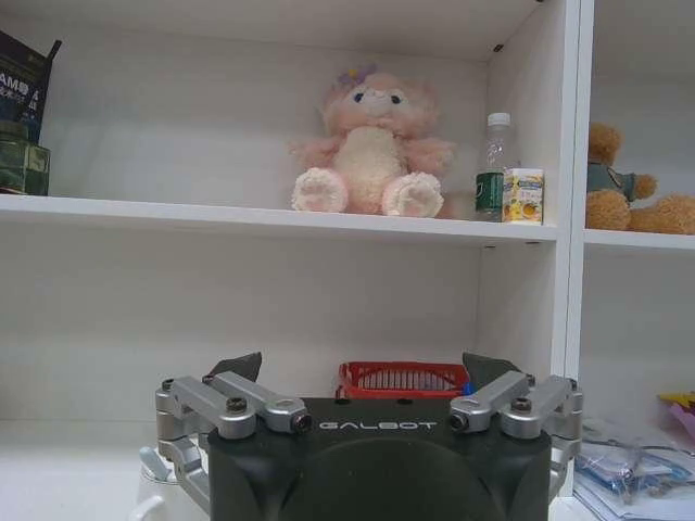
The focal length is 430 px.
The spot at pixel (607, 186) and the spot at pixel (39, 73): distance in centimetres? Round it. Looks like 87 centimetres.
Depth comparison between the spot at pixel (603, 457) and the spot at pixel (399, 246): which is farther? The spot at pixel (399, 246) is the farther one.
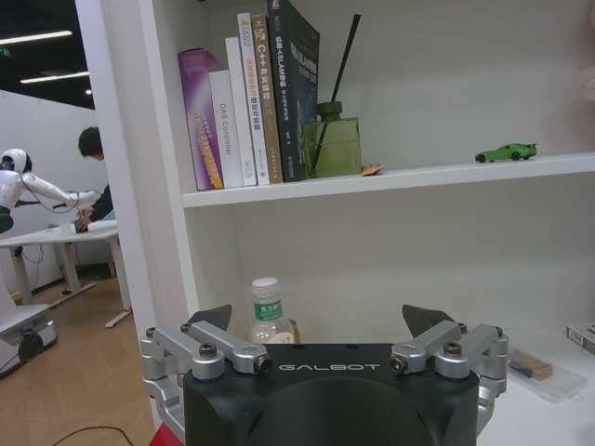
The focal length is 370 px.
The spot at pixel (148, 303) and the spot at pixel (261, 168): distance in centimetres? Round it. Looks like 45 centimetres.
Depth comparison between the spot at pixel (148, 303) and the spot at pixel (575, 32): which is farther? The spot at pixel (148, 303) is the farther one.
